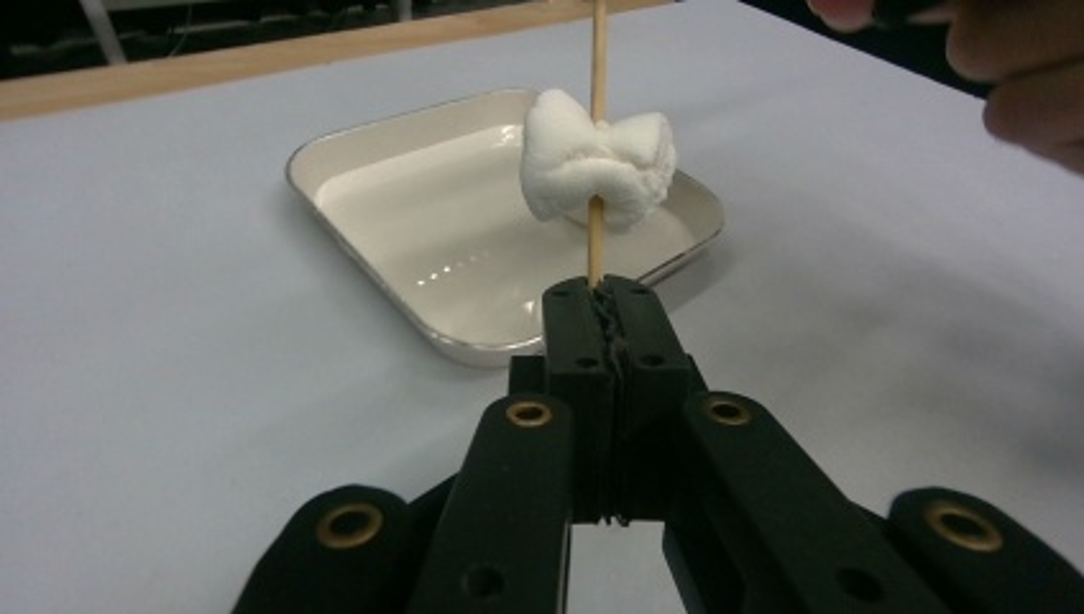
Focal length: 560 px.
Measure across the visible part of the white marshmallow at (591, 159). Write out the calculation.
True size ≈ 3.8 cm
Edge pixels: (526, 151), (673, 170)
Size in pixels = sqrt((673 - 526)^2 + (170 - 151)^2) = 148 px
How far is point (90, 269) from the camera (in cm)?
20.7
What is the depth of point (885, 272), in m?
0.257
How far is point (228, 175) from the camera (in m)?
0.256
